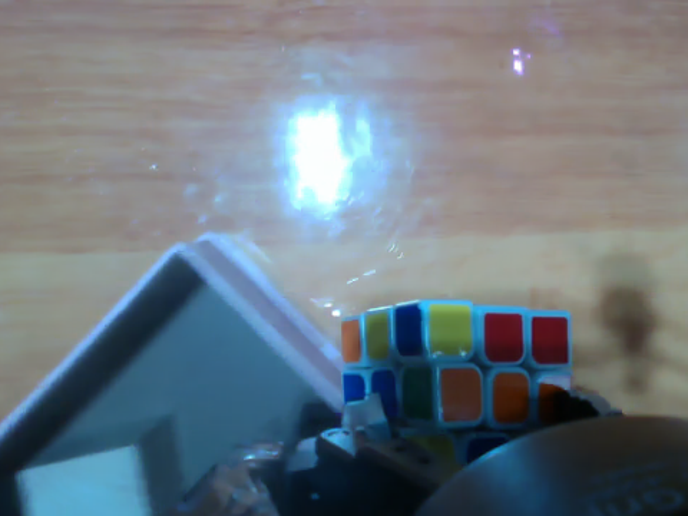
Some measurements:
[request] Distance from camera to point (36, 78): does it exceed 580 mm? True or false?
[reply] false
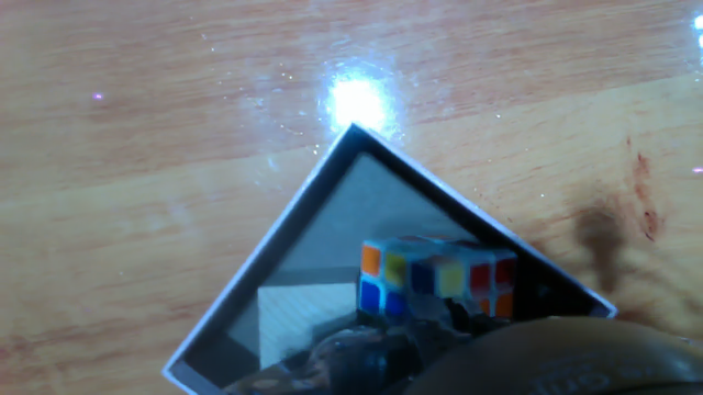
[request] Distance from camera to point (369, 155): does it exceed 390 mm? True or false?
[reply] false
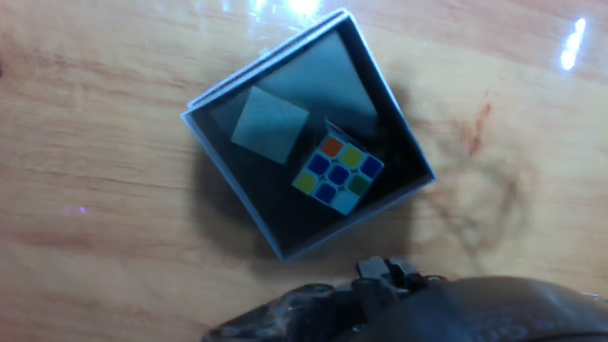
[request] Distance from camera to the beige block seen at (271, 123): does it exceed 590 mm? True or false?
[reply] false
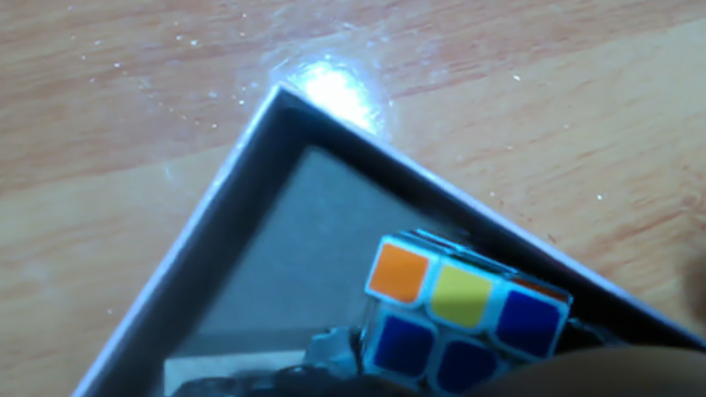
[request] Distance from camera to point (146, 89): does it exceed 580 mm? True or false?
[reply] false
